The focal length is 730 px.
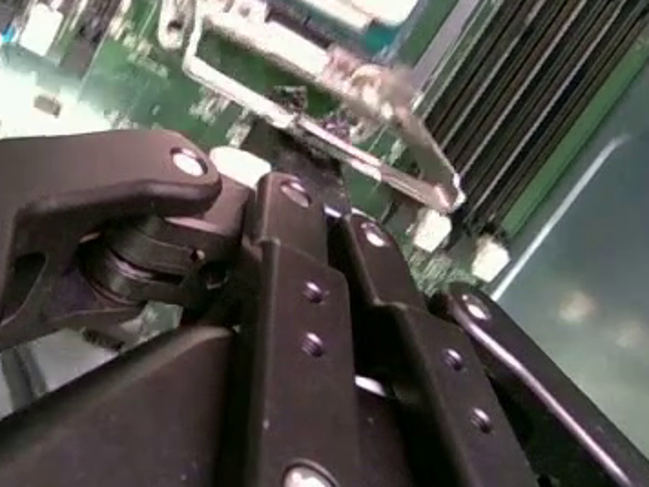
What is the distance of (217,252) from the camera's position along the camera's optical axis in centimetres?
11.3

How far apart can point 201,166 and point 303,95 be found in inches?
3.42

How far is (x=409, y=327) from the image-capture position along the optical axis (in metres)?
0.10

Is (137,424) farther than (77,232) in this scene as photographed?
No

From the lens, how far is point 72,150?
97 millimetres

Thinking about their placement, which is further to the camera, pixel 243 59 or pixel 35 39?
pixel 243 59

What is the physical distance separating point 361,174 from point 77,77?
0.08 m

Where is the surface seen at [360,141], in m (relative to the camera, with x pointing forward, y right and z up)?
(0.205, 0.010, 0.029)

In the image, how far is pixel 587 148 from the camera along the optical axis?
217mm

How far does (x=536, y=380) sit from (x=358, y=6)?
0.352 ft

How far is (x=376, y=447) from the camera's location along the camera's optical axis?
0.09 m

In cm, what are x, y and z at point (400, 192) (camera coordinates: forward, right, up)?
(20.6, 2.1, 1.4)

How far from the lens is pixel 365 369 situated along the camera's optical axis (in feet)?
0.35

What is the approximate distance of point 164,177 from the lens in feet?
0.34

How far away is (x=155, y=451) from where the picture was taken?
69mm
